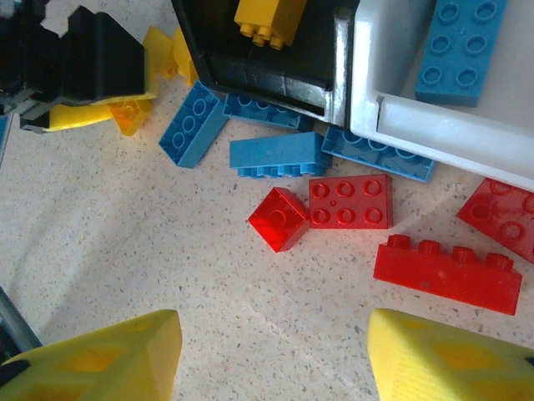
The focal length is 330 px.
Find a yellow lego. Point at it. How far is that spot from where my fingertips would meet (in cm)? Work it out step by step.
Where the fingertips would meet: at (273, 325), depth ≈ 9.3 cm
Yellow lego: at (267, 18), depth ≈ 21.0 cm
Forward = object depth - fingertip depth = 21.0 - 9.3 = 11.7 cm
Right of the fingertips ≈ -0.2 cm
Down from the fingertips ≈ -15.4 cm
Total distance = sqrt(forward^2 + right^2 + down^2) = sqrt(11.7^2 + (-0.2)^2 + (-15.4)^2) = 19.3 cm
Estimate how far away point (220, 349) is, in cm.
26.5
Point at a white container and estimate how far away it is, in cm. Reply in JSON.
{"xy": [434, 134], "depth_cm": 15.6}
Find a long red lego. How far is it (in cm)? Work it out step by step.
Pixel: (446, 269)
Edge pixels: (442, 297), (455, 247)
Apparent size = sqrt((455 - 442)^2 + (297 - 247)^2) = 52 px
True size ≈ 2.6 cm
Depth = focal length * true size / apparent size = 330 * 2.6 / 52 = 16.5 cm
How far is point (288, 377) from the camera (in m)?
0.23
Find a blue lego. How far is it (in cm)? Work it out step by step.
Pixel: (459, 50)
Edge pixels: (427, 40), (489, 57)
Apparent size = sqrt((489 - 427)^2 + (57 - 40)^2) = 64 px
True size ≈ 3.1 cm
Depth = focal length * true size / apparent size = 330 * 3.1 / 64 = 16.0 cm
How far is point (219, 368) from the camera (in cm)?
26.5
